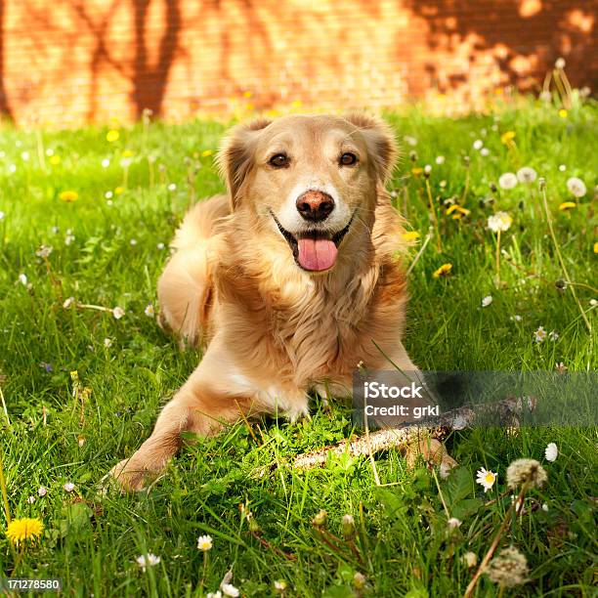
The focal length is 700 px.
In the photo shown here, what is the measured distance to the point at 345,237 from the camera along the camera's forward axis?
2719 millimetres

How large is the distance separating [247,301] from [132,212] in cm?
204

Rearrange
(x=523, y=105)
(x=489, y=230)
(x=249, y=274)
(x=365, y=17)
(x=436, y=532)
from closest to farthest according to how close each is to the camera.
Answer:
1. (x=436, y=532)
2. (x=249, y=274)
3. (x=489, y=230)
4. (x=523, y=105)
5. (x=365, y=17)

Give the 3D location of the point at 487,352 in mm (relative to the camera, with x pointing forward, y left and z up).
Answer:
(2723, -736, -208)

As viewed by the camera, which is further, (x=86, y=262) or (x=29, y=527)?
(x=86, y=262)

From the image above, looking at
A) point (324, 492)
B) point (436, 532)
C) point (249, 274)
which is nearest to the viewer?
point (436, 532)

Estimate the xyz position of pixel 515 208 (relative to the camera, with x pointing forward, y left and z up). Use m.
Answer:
(4.04, -1.25, 0.52)

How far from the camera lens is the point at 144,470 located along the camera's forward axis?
7.30 ft

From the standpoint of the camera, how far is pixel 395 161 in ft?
10.3

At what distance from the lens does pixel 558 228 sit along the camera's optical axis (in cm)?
386

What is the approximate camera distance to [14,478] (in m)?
2.12

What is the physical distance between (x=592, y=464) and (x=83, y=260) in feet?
9.35

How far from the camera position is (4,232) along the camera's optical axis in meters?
4.24

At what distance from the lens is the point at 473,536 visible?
1682mm

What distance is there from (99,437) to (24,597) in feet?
2.78

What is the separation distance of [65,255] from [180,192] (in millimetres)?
1005

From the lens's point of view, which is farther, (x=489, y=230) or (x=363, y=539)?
(x=489, y=230)

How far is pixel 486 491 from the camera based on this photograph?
1.80 meters

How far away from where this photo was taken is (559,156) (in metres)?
4.88

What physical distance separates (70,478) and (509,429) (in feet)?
4.57

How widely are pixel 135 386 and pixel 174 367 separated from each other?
9.5 inches

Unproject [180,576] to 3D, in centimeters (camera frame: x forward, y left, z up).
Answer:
(169, 29, -68)

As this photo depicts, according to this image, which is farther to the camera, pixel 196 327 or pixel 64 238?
pixel 64 238
